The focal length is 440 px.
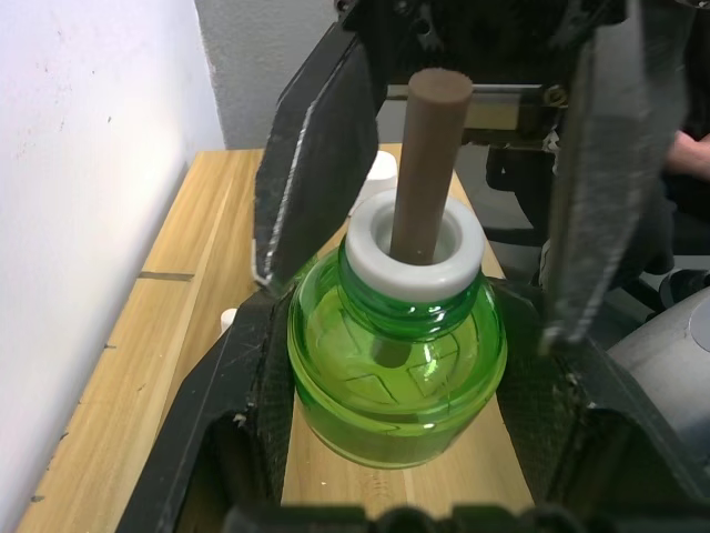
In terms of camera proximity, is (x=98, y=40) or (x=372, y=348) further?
(x=98, y=40)

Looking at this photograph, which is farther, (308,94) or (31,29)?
(31,29)

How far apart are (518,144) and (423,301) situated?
6.9cm

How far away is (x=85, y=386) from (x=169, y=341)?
5.4 centimetres

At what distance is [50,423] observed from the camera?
0.810ft

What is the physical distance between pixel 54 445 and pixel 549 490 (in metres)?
0.281

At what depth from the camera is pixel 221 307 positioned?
0.313m

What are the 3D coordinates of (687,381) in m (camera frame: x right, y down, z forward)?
(0.238, 0.086, 0.311)

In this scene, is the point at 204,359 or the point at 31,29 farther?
the point at 31,29

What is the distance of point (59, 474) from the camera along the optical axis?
22.6 cm

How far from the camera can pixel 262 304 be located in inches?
3.05

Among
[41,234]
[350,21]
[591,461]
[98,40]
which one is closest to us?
[591,461]

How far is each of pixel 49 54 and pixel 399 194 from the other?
32.0 cm

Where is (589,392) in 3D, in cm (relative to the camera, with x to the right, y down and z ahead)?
(3.3, 1.8, 6.1)

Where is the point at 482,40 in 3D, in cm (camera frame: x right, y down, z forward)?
(2.8, -5.0, 9.8)

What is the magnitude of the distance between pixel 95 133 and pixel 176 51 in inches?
10.00

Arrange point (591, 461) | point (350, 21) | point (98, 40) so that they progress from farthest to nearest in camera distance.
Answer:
point (98, 40)
point (350, 21)
point (591, 461)

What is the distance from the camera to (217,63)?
652mm

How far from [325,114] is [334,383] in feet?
0.149

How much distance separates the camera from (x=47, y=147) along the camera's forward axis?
267 millimetres

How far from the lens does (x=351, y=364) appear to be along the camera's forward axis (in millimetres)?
71

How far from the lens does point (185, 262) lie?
1.168 ft

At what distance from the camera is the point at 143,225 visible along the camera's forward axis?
0.386 m
